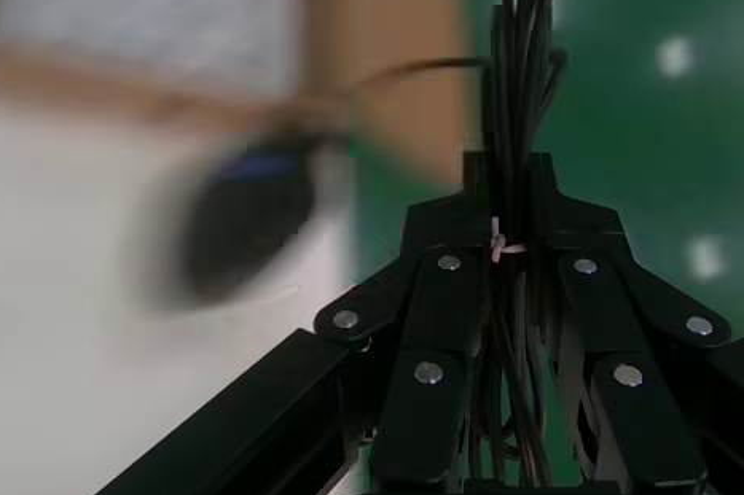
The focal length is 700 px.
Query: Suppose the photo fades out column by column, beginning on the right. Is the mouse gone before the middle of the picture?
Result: no
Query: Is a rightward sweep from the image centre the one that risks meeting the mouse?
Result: no
